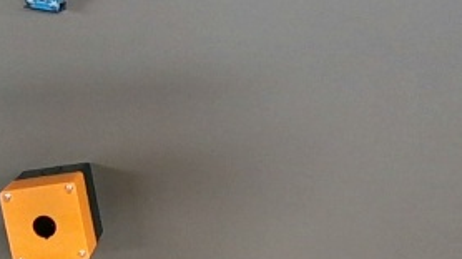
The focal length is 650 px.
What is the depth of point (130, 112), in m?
0.640
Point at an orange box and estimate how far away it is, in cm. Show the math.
Pixel: (49, 208)
Edges: (5, 225), (97, 209)
Apparent span = √((97 − 5)² + (225 − 209)²) = 93 px
True span ≈ 8.5 cm
Depth = focal length × true span ÷ apparent span = 650 × 8.5 ÷ 93 = 59.4 cm
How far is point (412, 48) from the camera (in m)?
0.629
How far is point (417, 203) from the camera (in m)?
0.652
